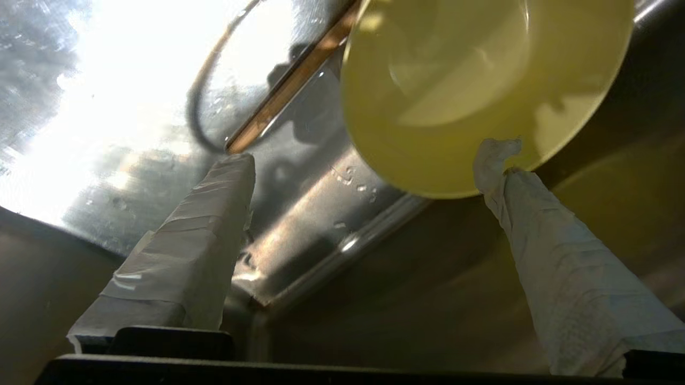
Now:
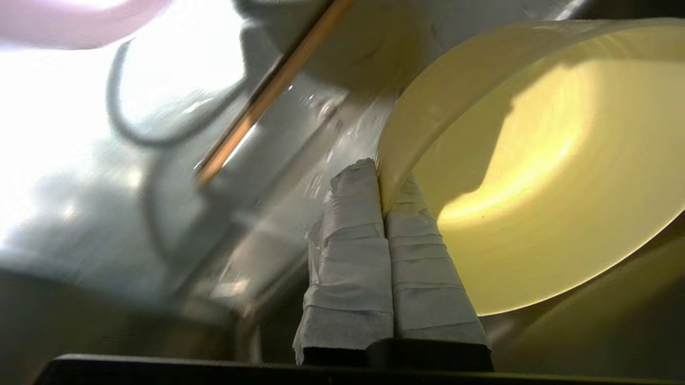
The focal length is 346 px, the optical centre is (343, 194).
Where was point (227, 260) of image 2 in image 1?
[246, 249]
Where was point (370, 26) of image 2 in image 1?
out of view
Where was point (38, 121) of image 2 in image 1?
[65, 79]
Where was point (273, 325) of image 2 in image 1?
[288, 327]
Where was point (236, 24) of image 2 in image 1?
out of view
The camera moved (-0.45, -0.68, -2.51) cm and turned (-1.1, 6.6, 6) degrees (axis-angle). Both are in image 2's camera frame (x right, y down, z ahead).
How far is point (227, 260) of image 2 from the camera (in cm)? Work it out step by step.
Match in image 1: (246, 249)
Lens distortion: small
With the camera's turn undone = (246, 249) rotated by (1.1, -6.6, -6) degrees = (208, 257)
Disparity in x = 208 - 227 = -19 px
Pixels from centre = 208 - 343 = -135 px
Depth = (focal length * move right - pixels from centre * move ahead) / disparity = (346 * (-0.45) - (-135) * (-2.51)) / (-19) = (-155.7 - 338.85) / (-19) = -494.55 / (-19) = 26.0 cm
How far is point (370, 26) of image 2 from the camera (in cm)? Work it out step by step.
Match in image 1: out of view, so can't triangulate
Depth ≈ 18.9 cm
